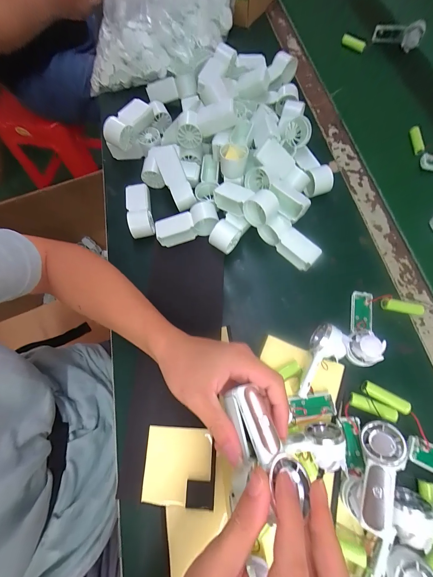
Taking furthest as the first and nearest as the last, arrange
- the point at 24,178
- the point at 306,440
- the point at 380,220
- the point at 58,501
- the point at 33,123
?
the point at 24,178, the point at 33,123, the point at 380,220, the point at 58,501, the point at 306,440

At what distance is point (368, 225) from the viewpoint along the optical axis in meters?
0.384

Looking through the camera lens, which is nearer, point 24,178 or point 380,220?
point 380,220

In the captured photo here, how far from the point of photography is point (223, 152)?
35.5cm

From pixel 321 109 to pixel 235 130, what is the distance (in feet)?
0.755

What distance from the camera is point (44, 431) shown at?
1.018 ft

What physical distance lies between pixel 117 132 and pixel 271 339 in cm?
38.2

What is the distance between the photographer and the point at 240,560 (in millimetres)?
155

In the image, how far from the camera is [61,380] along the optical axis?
0.392 meters

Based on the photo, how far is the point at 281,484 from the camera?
16.9 cm

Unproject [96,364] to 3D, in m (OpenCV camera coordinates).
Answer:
(-0.219, 0.138, 0.454)

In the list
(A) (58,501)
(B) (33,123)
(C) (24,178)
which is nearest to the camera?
(A) (58,501)

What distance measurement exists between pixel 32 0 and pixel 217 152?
0.476 metres

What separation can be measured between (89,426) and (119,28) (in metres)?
0.675

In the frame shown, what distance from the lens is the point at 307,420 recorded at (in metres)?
0.288

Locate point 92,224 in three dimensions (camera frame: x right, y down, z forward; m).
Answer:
(-0.464, -0.240, 0.929)

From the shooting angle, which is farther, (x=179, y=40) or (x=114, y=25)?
(x=179, y=40)

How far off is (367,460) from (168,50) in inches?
28.69

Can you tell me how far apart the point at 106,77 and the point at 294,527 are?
69.6 centimetres

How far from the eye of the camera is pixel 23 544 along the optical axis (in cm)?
24.0

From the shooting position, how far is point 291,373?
0.308m

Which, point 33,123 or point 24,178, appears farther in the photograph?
point 24,178

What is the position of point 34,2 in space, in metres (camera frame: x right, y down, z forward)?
(-0.339, -0.532, 0.464)
